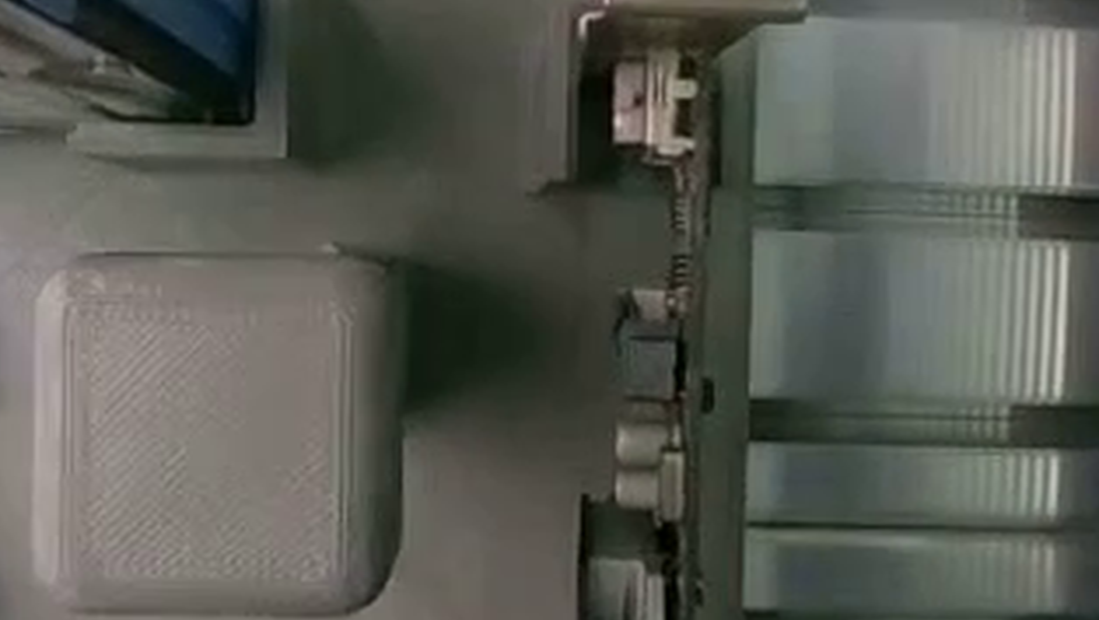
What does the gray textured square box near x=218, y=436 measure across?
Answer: 2.8cm
